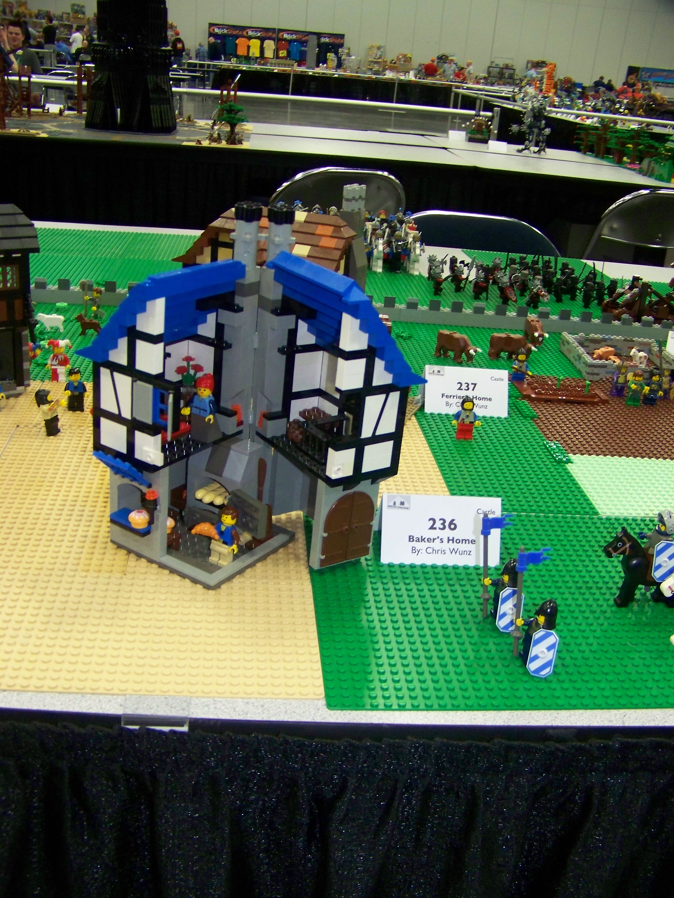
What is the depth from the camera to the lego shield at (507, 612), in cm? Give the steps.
Edges: (507, 586), (505, 632)
Actual size parallel to the image plane ≈ 3.0 cm
Size in the image = √((507 - 505)² + (632 - 586)²) = 46 px
Focal length ≈ 930 px
Distance = focal length · actual size / size in the image = 930 · 3.0 / 46 = 60.7 cm
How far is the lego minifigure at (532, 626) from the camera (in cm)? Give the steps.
Edges: (557, 606), (519, 654)
Actual size parallel to the image plane ≈ 3.8 cm
Size in the image = √((557 - 519)² + (654 - 606)²) = 61 px
Distance = focal length · actual size / size in the image = 930 · 3.8 / 61 = 57.9 cm
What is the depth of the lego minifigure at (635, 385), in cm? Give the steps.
Edges: (637, 369), (634, 406)
Actual size parallel to the image plane ≈ 4.2 cm
Size in the image = √((637 - 634)² + (406 - 369)²) = 37 px
Distance = focal length · actual size / size in the image = 930 · 4.2 / 37 = 105.6 cm
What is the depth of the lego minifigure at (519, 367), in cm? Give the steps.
Edges: (522, 348), (518, 382)
Actual size parallel to the image plane ≈ 3.9 cm
Size in the image = √((522 - 518)² + (382 - 348)²) = 34 px
Distance = focal length · actual size / size in the image = 930 · 3.9 / 34 = 106.7 cm
